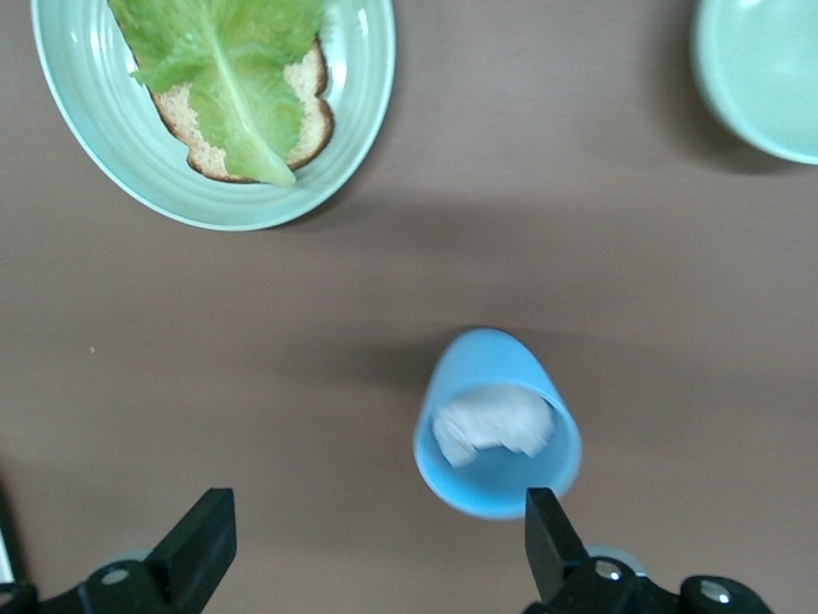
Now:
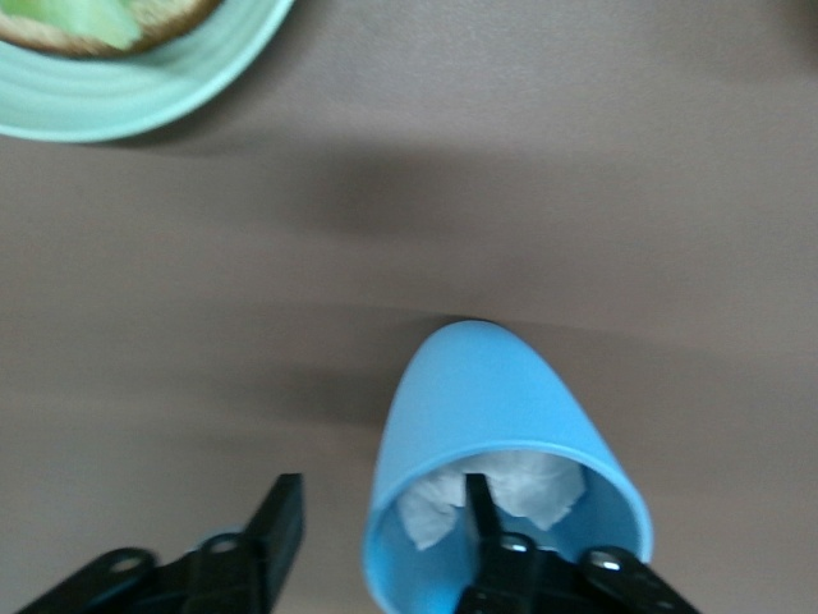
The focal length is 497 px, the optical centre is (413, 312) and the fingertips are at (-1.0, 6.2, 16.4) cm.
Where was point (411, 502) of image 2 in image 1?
[443, 435]
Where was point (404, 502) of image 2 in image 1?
[439, 434]
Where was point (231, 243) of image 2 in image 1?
[330, 282]
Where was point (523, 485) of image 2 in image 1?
[516, 429]
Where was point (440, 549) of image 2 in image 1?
[466, 470]
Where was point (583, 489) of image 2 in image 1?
[553, 429]
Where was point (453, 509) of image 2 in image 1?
[473, 448]
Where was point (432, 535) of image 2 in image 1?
[460, 460]
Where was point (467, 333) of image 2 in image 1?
[478, 334]
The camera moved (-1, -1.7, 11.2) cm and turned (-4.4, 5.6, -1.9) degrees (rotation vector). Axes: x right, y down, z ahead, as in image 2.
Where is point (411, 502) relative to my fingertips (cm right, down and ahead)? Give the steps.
Match in image 1: (443, 435)
Lens distortion: small
With the camera's turn undone = (443, 435) rotated by (4.4, -5.6, 1.9) degrees = (391, 395)
Parallax in y = 395 - 502 = -107 px
Pixels from centre = 395 - 312 = 83 px
Depth = (focal length * move down - pixels from centre * move ahead) / parallax = (497 * (-1.7) - 83 * 11.2) / (-107) = (-844.9 - 929.6) / (-107) = -1774.5 / (-107) = 16.6 cm
Right of the camera = (x - centre x) * depth / focal length = (411 - 413) * 16.6 / 497 = -0.1 cm
Down from the camera = (y - centre y) * depth / focal length = (502 - 312) * 16.6 / 497 = 6.3 cm
From the fingertips = (right, down, depth) - fingertips = (-0.1, 6.3, 16.6) - (-1.0, 6.2, 16.4) = (0.9, 0.1, 0.2) cm
If I closed now, would that point be between the fingertips? yes
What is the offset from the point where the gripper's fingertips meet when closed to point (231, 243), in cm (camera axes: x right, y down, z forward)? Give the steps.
Match in image 1: (330, 282)
Lens distortion: small
With the camera's turn undone = (330, 282) rotated by (4.4, -5.6, 1.9) degrees = (280, 239)
Parallax in x = 280 - 231 = 49 px
Pixels from centre = 280 - 413 = -133 px
Depth = (focal length * move right - pixels from centre * move ahead) / parallax = (497 * (-1) - (-133) * 11.2) / 49 = (-497 - (-1489.6)) / 49 = 992.6 / 49 = 20.3 cm
Right of the camera = (x - centre x) * depth / focal length = (231 - 413) * 20.3 / 497 = -7.4 cm
Down from the camera = (y - centre y) * depth / focal length = (243 - 312) * 20.3 / 497 = -2.8 cm
From the fingertips = (right, down, depth) - fingertips = (-7.4, -2.8, 20.3) - (-1.0, 6.2, 16.4) = (-6.4, -9.0, 3.9) cm
If I closed now, would that point be between the fingertips? no
